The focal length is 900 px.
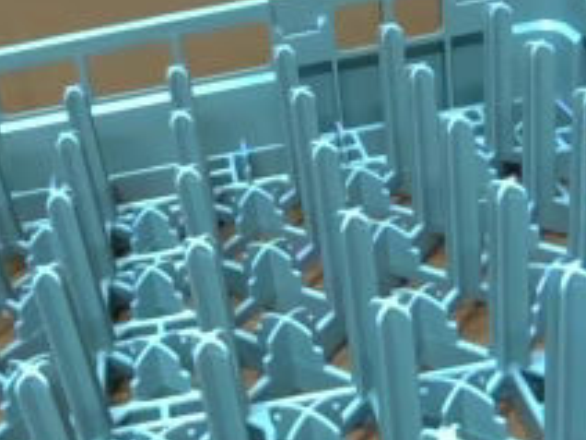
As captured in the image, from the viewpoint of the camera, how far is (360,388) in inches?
13.21

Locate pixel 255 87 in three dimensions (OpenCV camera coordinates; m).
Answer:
(-0.022, -0.073, 0.491)

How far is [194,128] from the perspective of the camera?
46.9cm

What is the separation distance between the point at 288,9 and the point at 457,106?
0.111 metres

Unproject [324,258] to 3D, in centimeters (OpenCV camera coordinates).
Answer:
(1.3, 1.7, 40.2)

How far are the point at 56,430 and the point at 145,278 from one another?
166 mm

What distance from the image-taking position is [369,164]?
49.1 cm

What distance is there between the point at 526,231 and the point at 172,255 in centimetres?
18.7

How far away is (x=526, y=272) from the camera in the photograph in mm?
329

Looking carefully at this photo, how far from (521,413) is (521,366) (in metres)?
0.018

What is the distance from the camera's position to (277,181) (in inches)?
18.95

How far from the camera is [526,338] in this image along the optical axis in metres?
0.340

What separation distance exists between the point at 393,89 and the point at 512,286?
173 millimetres

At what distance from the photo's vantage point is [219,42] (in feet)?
1.820

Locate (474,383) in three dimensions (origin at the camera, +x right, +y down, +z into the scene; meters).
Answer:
(0.066, 0.060, 0.345)

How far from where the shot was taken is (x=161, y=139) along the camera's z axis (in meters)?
0.487

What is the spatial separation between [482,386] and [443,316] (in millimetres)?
32

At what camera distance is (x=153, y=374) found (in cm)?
37.1
